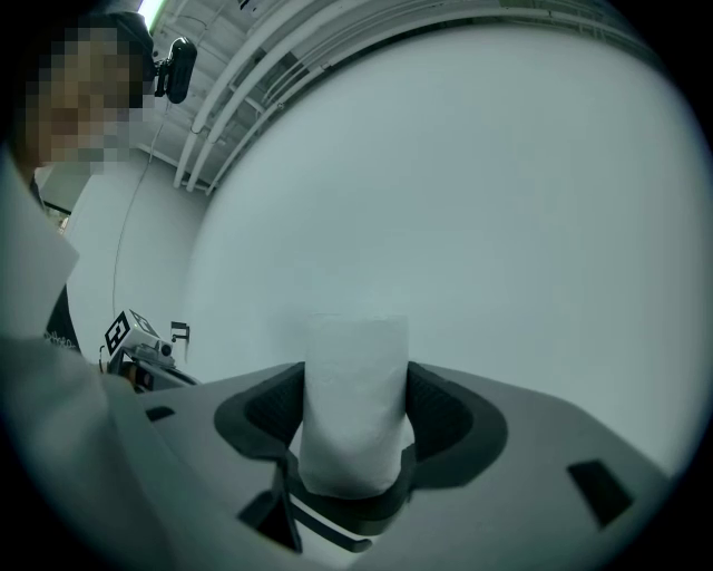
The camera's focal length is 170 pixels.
I want to know how far the point at 309,387 is from the roll at 354,390. (in cm)
roughly 2.5 centimeters
Estimate the camera's range to the point at 464,325. (in cm)
roughly 12.0 centimeters
Which sits further from the lens, the roll at 354,390 or the point at 458,210?
the point at 458,210
Please report the distance between the lens and the point at 455,155. (in cm)
roughly 15.2 centimeters
Camera-wise, the point at 428,141 or the point at 309,387, which is closer?
the point at 309,387
